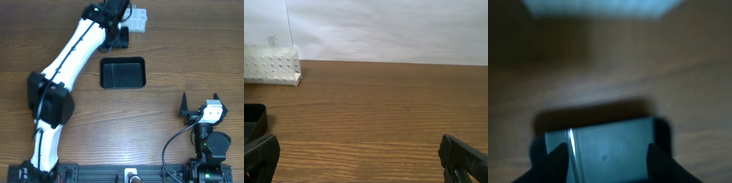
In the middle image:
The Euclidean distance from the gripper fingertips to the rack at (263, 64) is 16.8in.
